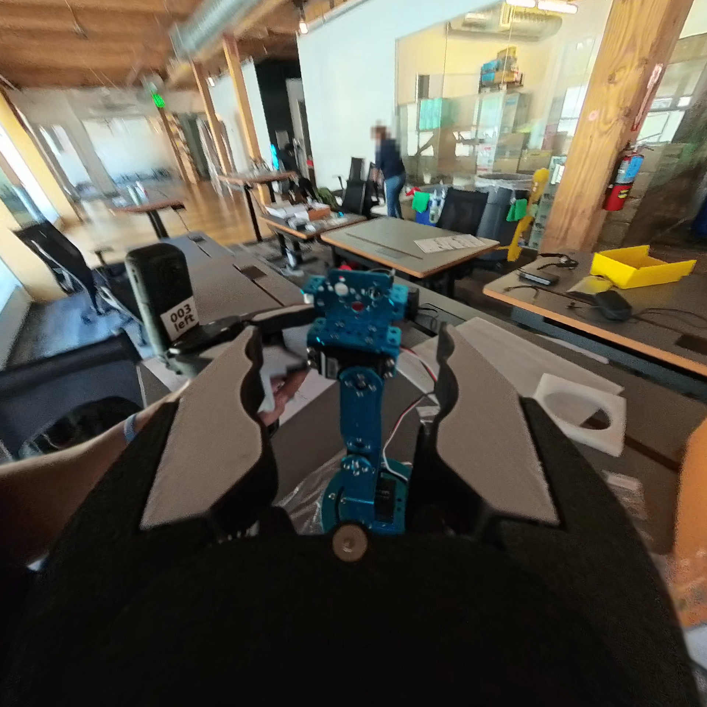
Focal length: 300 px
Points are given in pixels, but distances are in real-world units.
The Euclidean distance from the spot at (x=705, y=112) to the spot at (x=580, y=380) measures four hundred thirty-three centimetres.
The Euclidean distance from the spot at (x=677, y=57) to the spot at (x=424, y=165) measures two hundred eighty-one centimetres.
Checking the spot at (x=705, y=112) against the spot at (x=64, y=58), the one with less depth is the spot at (x=705, y=112).
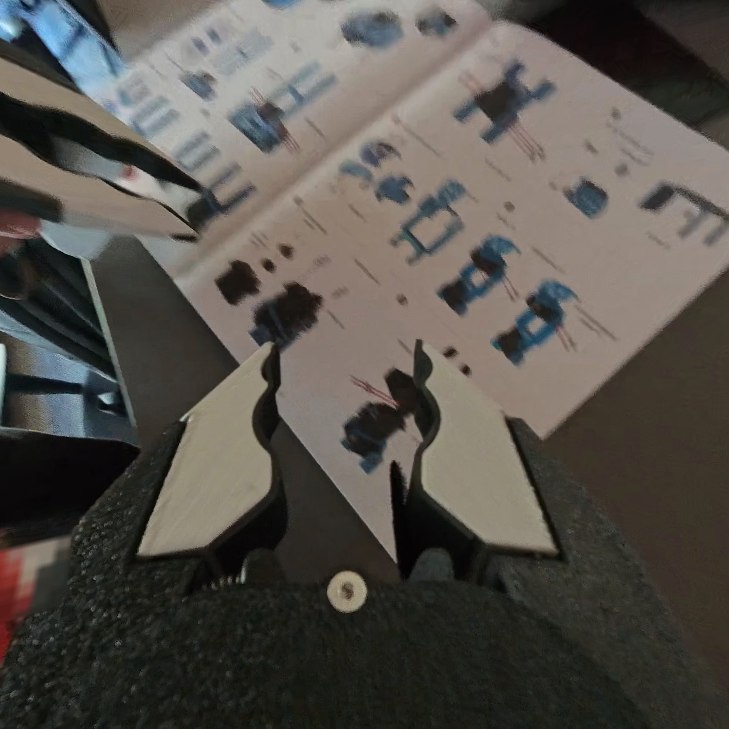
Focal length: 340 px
The Euclidean distance from the spot at (x=211, y=75) to the spot at (x=372, y=524) measures thirty-four centimetres.
The Euclidean distance from the spot at (x=588, y=451) to the spot at (x=648, y=536) measures four centimetres.
Checking the spot at (x=211, y=75) against the spot at (x=648, y=536), the one with less depth is the spot at (x=648, y=536).
